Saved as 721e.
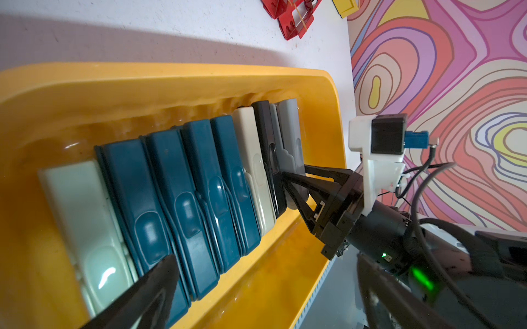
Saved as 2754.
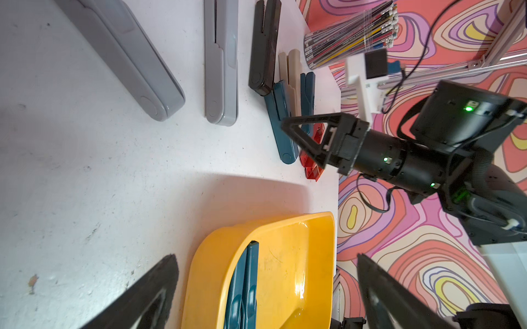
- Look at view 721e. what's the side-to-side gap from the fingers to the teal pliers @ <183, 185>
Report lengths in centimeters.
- left 6.5 cm
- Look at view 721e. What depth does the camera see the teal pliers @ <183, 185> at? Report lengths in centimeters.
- roughly 14.6 cm
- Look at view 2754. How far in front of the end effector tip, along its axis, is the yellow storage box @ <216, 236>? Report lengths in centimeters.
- roughly 7.8 cm
